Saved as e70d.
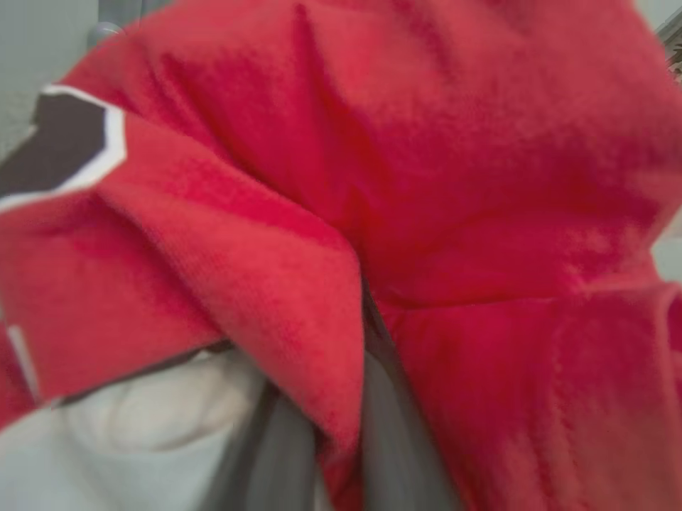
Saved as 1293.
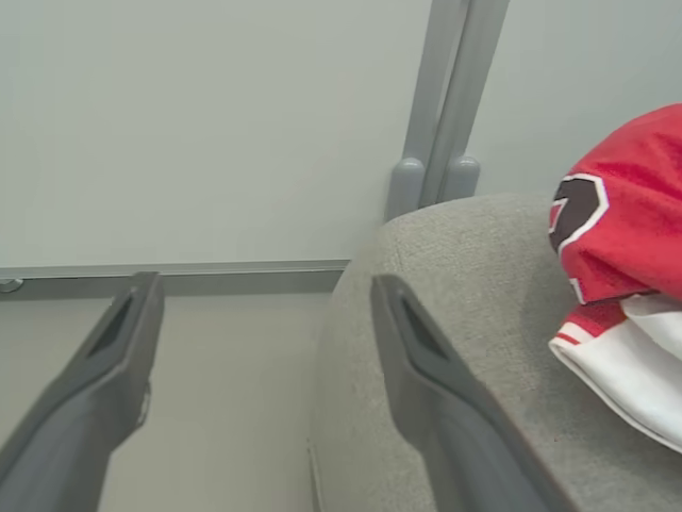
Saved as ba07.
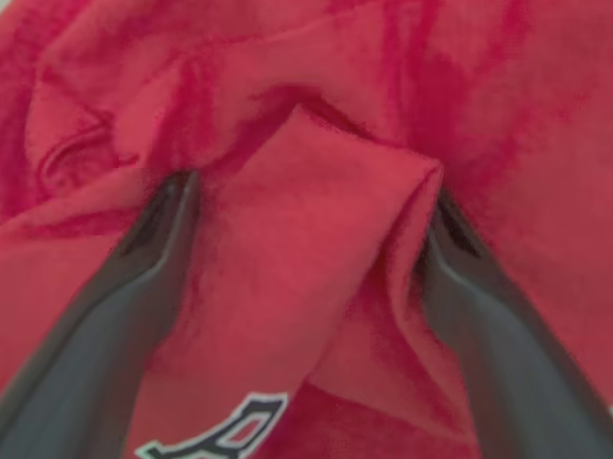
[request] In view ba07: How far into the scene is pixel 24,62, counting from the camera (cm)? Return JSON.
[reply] {"value_cm": 9.4}
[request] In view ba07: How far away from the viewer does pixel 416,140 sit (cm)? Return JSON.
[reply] {"value_cm": 9.5}
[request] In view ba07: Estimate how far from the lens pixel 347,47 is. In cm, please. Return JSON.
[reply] {"value_cm": 8.6}
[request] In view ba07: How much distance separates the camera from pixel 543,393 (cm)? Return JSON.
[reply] {"value_cm": 6.6}
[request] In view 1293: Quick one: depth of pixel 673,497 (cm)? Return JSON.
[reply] {"value_cm": 21.8}
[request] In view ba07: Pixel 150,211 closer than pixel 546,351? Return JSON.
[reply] {"value": false}
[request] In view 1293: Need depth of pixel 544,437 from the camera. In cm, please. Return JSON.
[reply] {"value_cm": 24.4}
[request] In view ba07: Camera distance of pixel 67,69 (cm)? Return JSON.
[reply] {"value_cm": 9.2}
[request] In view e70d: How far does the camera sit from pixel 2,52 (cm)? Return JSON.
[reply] {"value_cm": 31.3}
